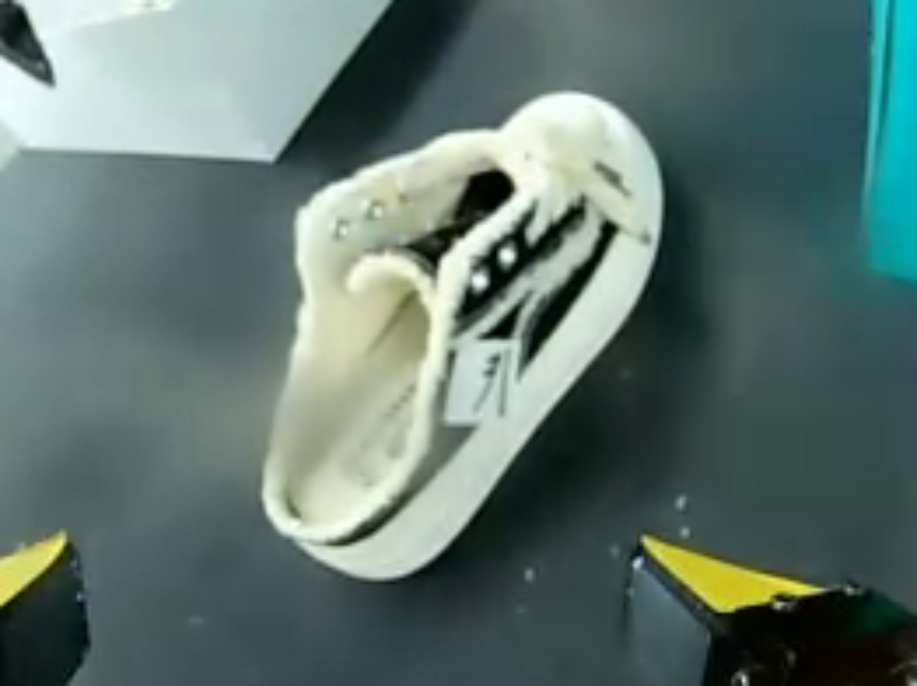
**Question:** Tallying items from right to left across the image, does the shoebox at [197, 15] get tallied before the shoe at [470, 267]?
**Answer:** no

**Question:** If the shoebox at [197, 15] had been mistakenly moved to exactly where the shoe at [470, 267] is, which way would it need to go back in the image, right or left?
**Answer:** left

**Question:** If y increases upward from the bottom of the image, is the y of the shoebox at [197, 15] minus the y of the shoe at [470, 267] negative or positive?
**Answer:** positive

